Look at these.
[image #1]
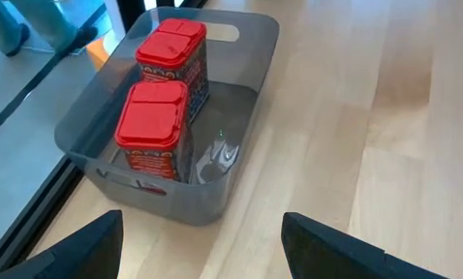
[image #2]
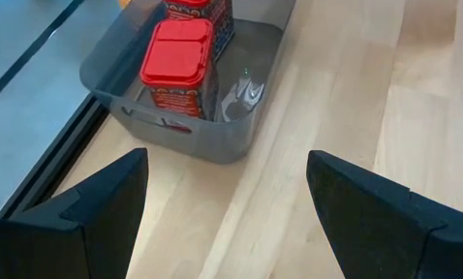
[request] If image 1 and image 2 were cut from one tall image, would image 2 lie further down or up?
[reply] down
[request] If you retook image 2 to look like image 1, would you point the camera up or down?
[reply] up
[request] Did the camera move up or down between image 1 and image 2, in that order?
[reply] down
